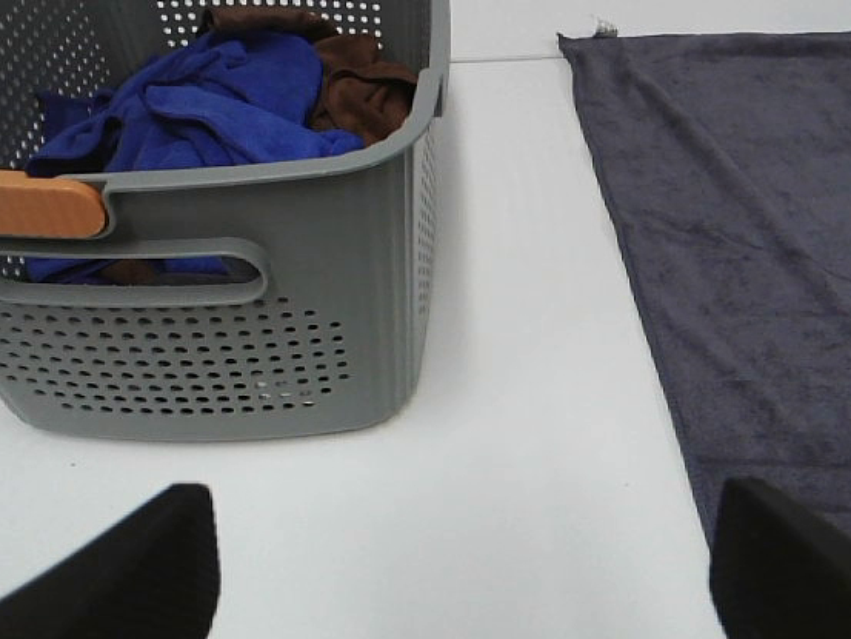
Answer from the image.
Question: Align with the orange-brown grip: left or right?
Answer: Left.

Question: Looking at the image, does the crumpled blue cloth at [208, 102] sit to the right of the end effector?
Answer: No.

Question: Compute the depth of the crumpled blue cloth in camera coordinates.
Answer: 47.7 cm.

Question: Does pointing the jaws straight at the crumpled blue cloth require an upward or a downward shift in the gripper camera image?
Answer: Up.

